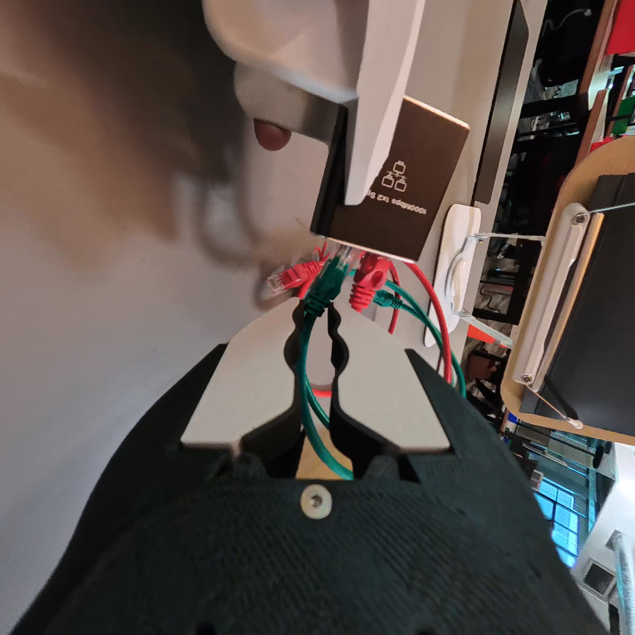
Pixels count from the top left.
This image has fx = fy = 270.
**Question:** How far off is the spot at pixel (x=458, y=232) from whoever took this picture?
**Answer:** 0.420m

**Question:** Let me know the depth of the spot at pixel (x=621, y=13).
**Answer:** 1.130m

**Question:** What depth would a depth sensor at the camera report for the spot at pixel (x=570, y=89)?
**Answer:** 2.593m

**Question:** Is the spot at pixel (x=507, y=55) or the spot at pixel (x=550, y=274) the nearer one?
**Answer:** the spot at pixel (x=550, y=274)

**Question:** Find the depth of the spot at pixel (x=625, y=529).
**Answer:** 4.847m

**Question:** Taking depth into account, what's the distance between the spot at pixel (x=458, y=232) and the spot at pixel (x=507, y=55)?
**Answer:** 0.257m

**Question:** Distance, the spot at pixel (x=550, y=274) to the spot at pixel (x=570, y=89)?
**Answer:** 3.851m

**Question:** How far is the spot at pixel (x=589, y=333) from the spot at pixel (x=621, y=13)?
**Answer:** 1.829m

